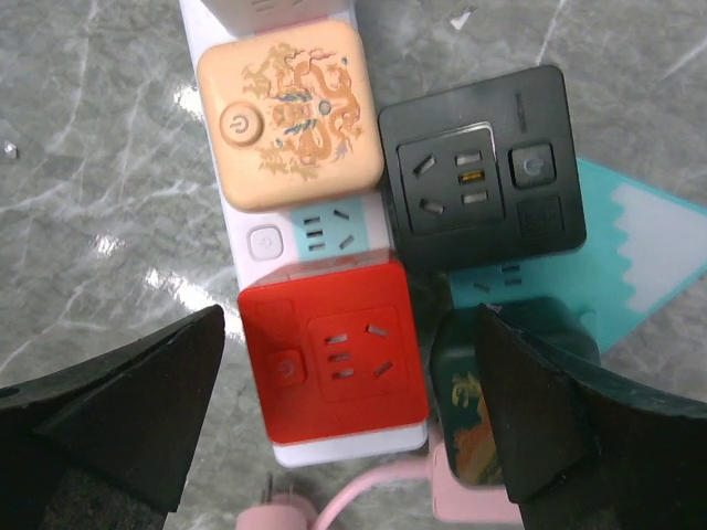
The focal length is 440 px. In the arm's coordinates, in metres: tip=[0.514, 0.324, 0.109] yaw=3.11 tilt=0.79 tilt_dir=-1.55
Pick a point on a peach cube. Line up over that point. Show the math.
Peach cube: at (289, 110)
Where the gripper would land: (346, 316)
Offset right in the image ≈ -0.018 m
Offset up in the image ≈ 0.068 m
Image right, in the arm's axes = (cos(yaw), sin(yaw)) = (cos(3.11), sin(3.11)) = (-1.000, 0.032)
Image up, in the arm's axes = (-sin(yaw), cos(yaw)) = (-0.032, -1.000)
Move = offset right · image right + offset up · image up = -0.018 · (-1.000, 0.032) + 0.068 · (-0.032, -1.000) = (0.016, -0.069) m
Goal = tip + move = (0.514, 0.324) + (0.016, -0.069) = (0.530, 0.255) m
Length of the move = √(0.016² + (-0.069)²) = 0.071 m
Lined up before moving (within 0.02 m)? 0.071 ≥ 0.02, so no
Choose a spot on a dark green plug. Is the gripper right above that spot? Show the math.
Dark green plug: at (475, 410)
Where the gripper would land: (346, 316)
Offset right in the image ≈ 0.045 m
Offset up in the image ≈ -0.034 m
Image right, in the arm's axes = (cos(yaw), sin(yaw)) = (cos(3.11), sin(3.11)) = (-1.000, 0.032)
Image up, in the arm's axes = (-sin(yaw), cos(yaw)) = (-0.032, -1.000)
Move = offset right · image right + offset up · image up = 0.045 · (-1.000, 0.032) + (-0.034) · (-0.032, -1.000) = (-0.044, 0.035) m
Goal = tip + move = (0.514, 0.324) + (-0.044, 0.035) = (0.470, 0.359) m
Length of the move = √((-0.044)² + 0.035²) = 0.056 m
Lined up (within 0.02 m)? 0.056 ≥ 0.02, so no
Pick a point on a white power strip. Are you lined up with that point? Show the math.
White power strip: at (252, 266)
Where the gripper would land: (346, 316)
Offset right in the image ≈ -0.050 m
Offset up in the image ≈ 0.011 m
Image right, in the arm's axes = (cos(yaw), sin(yaw)) = (cos(3.11), sin(3.11)) = (-1.000, 0.032)
Image up, in the arm's axes = (-sin(yaw), cos(yaw)) = (-0.032, -1.000)
Move = offset right · image right + offset up · image up = -0.050 · (-1.000, 0.032) + 0.011 · (-0.032, -1.000) = (0.050, -0.013) m
Goal = tip + move = (0.514, 0.324) + (0.050, -0.013) = (0.564, 0.311) m
Length of the move = √(0.050² + (-0.013)²) = 0.052 m
Lined up (within 0.02 m)? 0.052 ≥ 0.02, so no
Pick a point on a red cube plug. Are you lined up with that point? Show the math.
Red cube plug: at (334, 351)
Where the gripper would land: (346, 316)
Offset right in the image ≈ -0.004 m
Offset up in the image ≈ -0.012 m
Image right, in the arm's axes = (cos(yaw), sin(yaw)) = (cos(3.11), sin(3.11)) = (-1.000, 0.032)
Image up, in the arm's axes = (-sin(yaw), cos(yaw)) = (-0.032, -1.000)
Move = offset right · image right + offset up · image up = -0.004 · (-1.000, 0.032) + (-0.012) · (-0.032, -1.000) = (0.004, 0.012) m
Goal = tip + move = (0.514, 0.324) + (0.004, 0.012) = (0.518, 0.336) m
Length of the move = √(0.004² + 0.012²) = 0.013 m
Lined up (within 0.02 m)? 0.013 < 0.02, so yes
